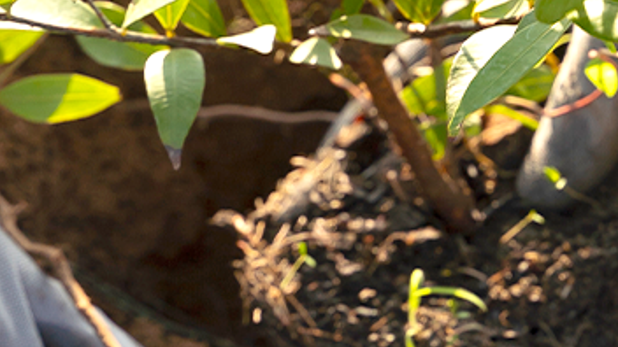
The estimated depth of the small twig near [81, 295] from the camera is 43 centimeters.
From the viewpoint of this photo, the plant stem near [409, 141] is 39 centimeters away.
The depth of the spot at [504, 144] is 46 centimeters.
